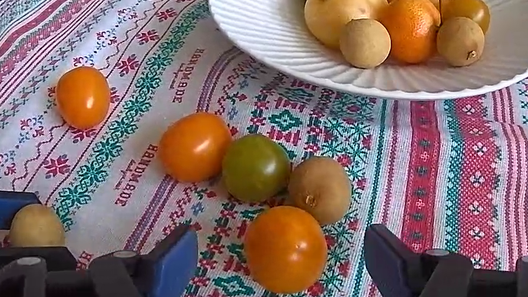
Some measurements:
With the camera looking straight north, which compass direction, west or east, leads from the small brown fruit @ 320,190 toward the orange tomato @ 193,144?
(A) west
(B) east
A
In a photo editor, should I drag the small brown fruit @ 320,190 right or left to bring it horizontally closer to the orange tomato @ 193,144?
(A) right
(B) left
B
